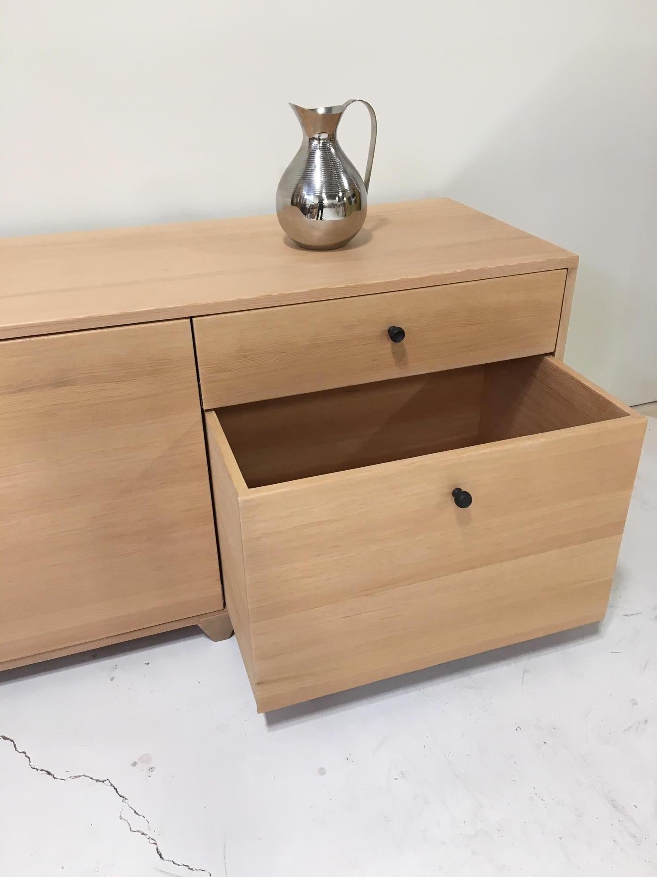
From the viewpoint of this photo, the silver pitcher is 1.4 metres away.
The camera sees the pitcher handle at a depth of 1.7 metres.
Of the spot at pixel x=553, y=219 and the spot at pixel x=154, y=547, the lower depth value goes to the spot at pixel x=154, y=547.
The z-distance from the camera to the open drawer at x=402, y=528 is 1.3 metres.
distance from the silver pitcher at x=323, y=182 to the pitcher spout at x=319, y=119 is roughly 0.1 metres
The distance from the camera to the pitcher spout is 1.4 metres.
The camera sees the spot at pixel x=36, y=476 at a depth of 1.3 metres.
